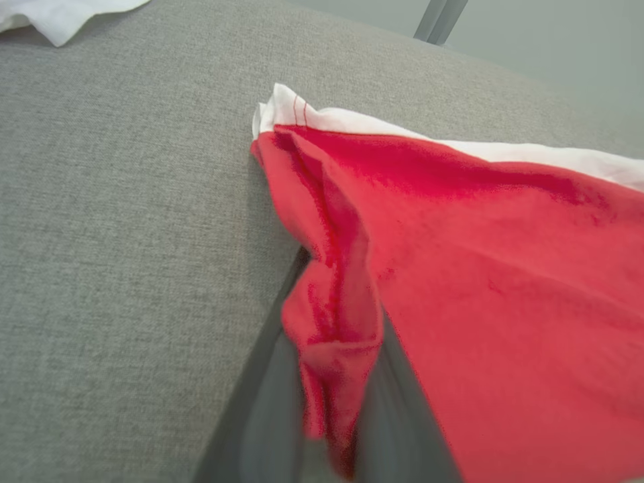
1. camera to the spot at (148, 419) distance pls
Answer in centimeters. No need to be exact.
10 cm, roughly.
2. So how far away from us is the spot at (215, 325) in this picture in centimeters? No need to be exact.
That's 11 cm.
3. quick q: the spot at (575, 43) farther from cam than the spot at (494, 139)?
Yes.
4. Is the spot at (609, 261) at a shallower depth than the spot at (351, 76)?
Yes.
5. Find the distance between the spot at (16, 107) and the camera. Answer in centimeters. No need to be exact.
Somewhere near 13 cm.
